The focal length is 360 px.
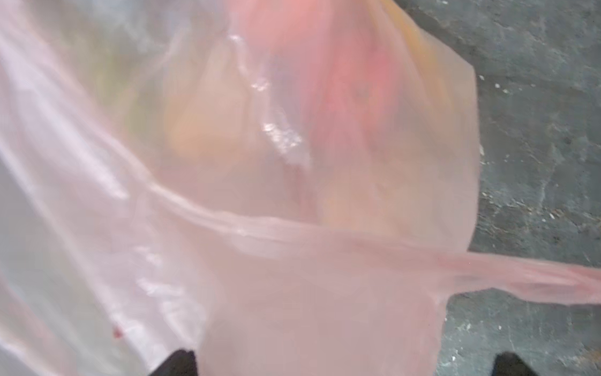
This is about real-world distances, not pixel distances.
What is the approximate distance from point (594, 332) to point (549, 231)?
3.27 inches

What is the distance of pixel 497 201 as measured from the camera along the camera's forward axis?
0.257 m

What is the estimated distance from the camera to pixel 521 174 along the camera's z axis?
0.837 feet

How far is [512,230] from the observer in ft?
0.847

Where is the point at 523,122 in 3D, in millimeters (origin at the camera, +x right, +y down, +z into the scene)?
(170, -47, 252)

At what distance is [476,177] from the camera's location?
248 mm

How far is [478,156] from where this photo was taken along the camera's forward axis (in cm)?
24.8

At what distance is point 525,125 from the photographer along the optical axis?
0.829 ft

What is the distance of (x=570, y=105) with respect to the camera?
0.250m

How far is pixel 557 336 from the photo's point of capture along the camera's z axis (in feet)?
0.861

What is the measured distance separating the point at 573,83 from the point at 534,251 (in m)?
0.125

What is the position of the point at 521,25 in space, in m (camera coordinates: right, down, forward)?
(0.168, -0.116, 0.247)

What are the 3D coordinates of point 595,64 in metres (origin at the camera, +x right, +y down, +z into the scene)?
(0.230, -0.090, 0.248)

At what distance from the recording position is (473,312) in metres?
0.263
